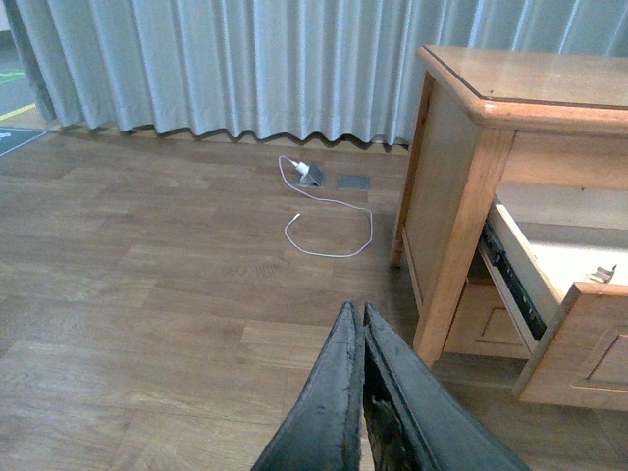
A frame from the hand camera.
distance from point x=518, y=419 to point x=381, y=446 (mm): 728
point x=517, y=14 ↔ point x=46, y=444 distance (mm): 1755
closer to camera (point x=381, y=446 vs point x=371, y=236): point x=381, y=446
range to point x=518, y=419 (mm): 659
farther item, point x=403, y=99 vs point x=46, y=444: point x=403, y=99
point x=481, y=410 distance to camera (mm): 668
